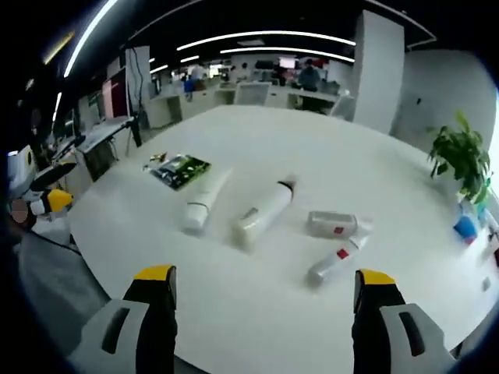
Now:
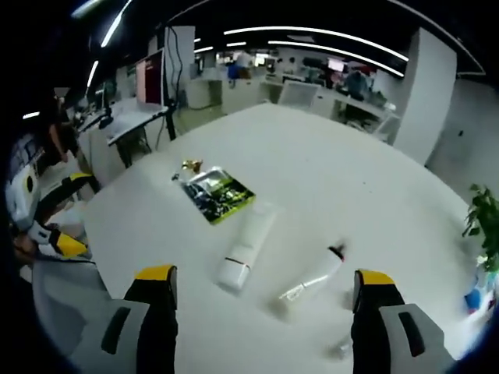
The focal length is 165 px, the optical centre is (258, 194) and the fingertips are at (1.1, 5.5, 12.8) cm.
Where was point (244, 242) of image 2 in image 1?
[202, 191]
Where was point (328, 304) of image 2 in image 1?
[287, 231]
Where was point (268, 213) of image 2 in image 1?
[224, 169]
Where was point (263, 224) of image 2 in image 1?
[219, 177]
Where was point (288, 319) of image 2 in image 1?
[247, 246]
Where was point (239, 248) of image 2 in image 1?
[199, 195]
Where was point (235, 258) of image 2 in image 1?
[195, 201]
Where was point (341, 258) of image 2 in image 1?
[290, 189]
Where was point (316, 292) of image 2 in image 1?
[272, 219]
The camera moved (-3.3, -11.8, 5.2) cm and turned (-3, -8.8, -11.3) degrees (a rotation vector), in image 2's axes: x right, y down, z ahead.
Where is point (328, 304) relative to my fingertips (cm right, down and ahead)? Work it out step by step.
Same point in image 1: (287, 231)
Lens distortion: too large to triangulate
Depth ≈ 20.7 cm
Right of the camera ≈ 11.3 cm
Down from the camera ≈ 17.9 cm
Offset = (right, down, depth) - fingertips = (11.3, 17.9, 20.7) - (1.1, 5.5, 12.8) = (10.2, 12.4, 7.9) cm
Between the fingers? no
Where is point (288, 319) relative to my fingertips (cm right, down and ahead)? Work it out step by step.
Same point in image 1: (247, 246)
Lens distortion: too large to triangulate
Depth ≈ 19.3 cm
Right of the camera ≈ 4.4 cm
Down from the camera ≈ 18.9 cm
Offset = (right, down, depth) - fingertips = (4.4, 18.9, 19.3) - (1.1, 5.5, 12.8) = (3.3, 13.4, 6.5) cm
Between the fingers? no
